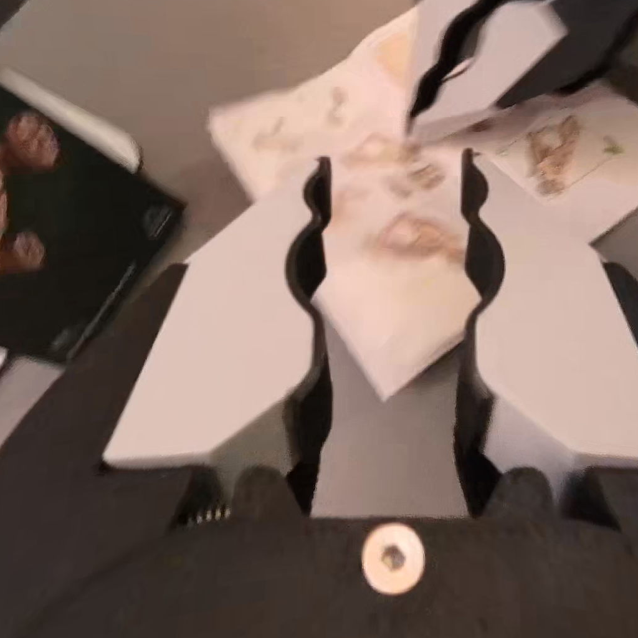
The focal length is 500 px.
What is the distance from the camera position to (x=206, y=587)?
0.184 ft

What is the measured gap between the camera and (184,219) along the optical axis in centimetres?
27.3

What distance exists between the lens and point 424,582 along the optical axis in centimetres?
5.4

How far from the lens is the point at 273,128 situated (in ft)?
0.875

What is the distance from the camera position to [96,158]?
222 millimetres

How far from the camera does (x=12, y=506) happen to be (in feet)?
0.228

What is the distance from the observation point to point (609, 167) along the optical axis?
0.205 m

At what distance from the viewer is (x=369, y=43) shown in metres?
0.255

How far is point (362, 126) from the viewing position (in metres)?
0.250
